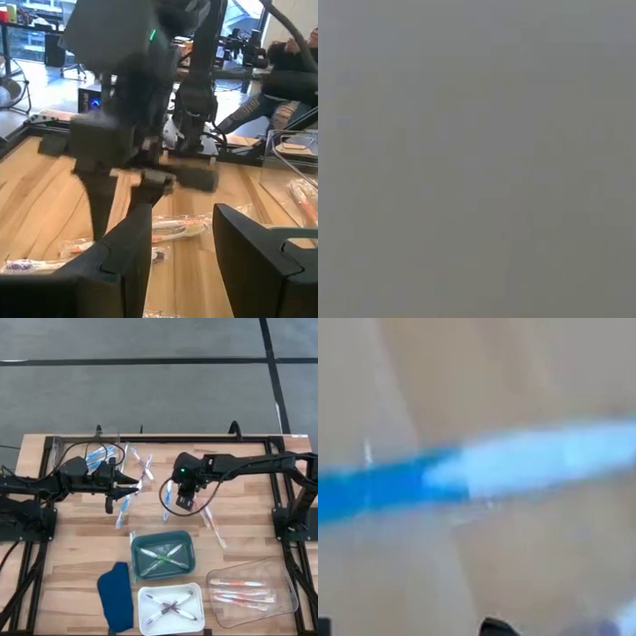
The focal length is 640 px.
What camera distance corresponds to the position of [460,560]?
0.565 feet

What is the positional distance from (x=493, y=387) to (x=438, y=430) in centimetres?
1.9

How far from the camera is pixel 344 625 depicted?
165 millimetres

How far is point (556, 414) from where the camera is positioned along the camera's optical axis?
18.3 centimetres

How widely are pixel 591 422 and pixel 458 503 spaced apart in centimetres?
4.2

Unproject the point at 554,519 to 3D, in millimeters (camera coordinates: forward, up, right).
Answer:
(178, -12, 20)

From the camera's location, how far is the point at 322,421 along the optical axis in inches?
6.89

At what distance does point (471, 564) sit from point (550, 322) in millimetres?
70

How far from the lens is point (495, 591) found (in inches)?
6.77

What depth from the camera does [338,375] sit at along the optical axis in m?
0.178

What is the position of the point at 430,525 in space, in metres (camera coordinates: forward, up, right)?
(0.173, -0.013, -0.013)

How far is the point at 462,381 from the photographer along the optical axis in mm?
182

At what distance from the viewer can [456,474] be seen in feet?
0.552

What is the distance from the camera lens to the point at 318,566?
0.167m

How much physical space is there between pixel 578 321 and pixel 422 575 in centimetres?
8.2

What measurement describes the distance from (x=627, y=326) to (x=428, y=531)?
7.8 centimetres

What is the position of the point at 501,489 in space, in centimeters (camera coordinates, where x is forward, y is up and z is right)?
(17.3, -0.4, 0.6)
